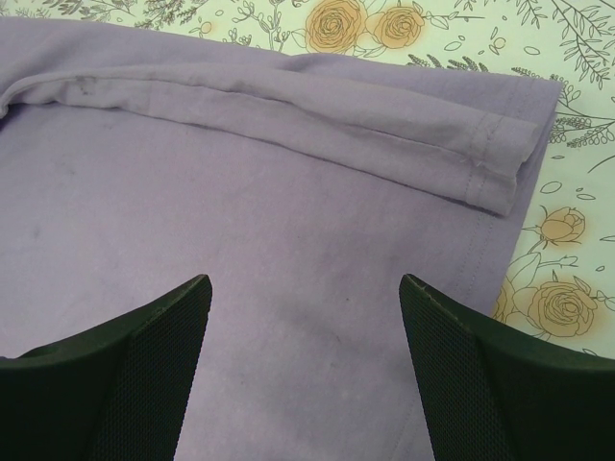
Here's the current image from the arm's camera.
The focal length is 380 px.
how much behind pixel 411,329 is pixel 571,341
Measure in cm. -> 4.1
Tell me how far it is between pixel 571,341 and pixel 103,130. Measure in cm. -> 33.0
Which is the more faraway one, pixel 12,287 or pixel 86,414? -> pixel 12,287
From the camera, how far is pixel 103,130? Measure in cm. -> 28.8
